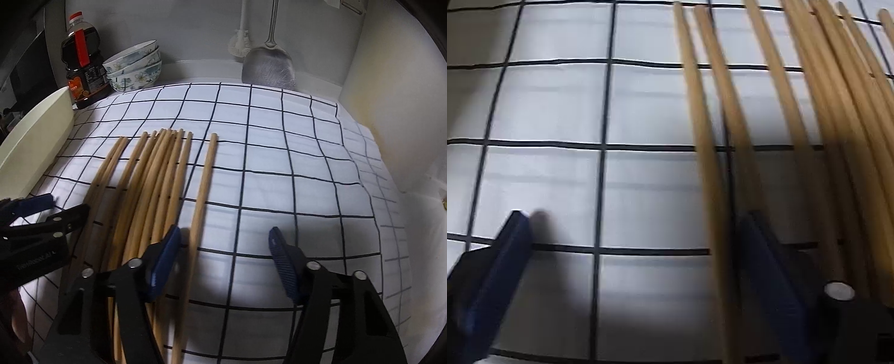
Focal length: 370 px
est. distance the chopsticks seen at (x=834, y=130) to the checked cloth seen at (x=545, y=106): 12 centimeters.
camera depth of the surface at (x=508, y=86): 14 centimeters.
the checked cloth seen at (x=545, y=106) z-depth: 14 centimeters.
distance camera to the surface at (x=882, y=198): 13 centimeters.
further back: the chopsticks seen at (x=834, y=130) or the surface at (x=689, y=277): The chopsticks seen at (x=834, y=130).
